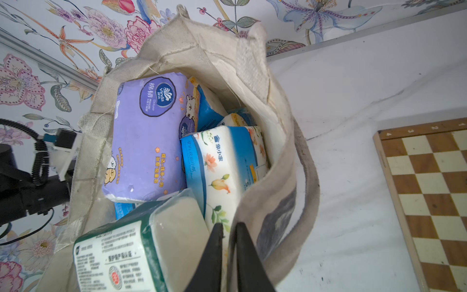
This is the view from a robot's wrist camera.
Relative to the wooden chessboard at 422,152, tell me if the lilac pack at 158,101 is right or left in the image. Left.
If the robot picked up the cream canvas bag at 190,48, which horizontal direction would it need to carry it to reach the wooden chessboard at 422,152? Right.
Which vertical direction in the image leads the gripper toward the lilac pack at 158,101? Up.
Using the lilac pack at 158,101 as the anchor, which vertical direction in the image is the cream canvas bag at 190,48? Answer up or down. Up.
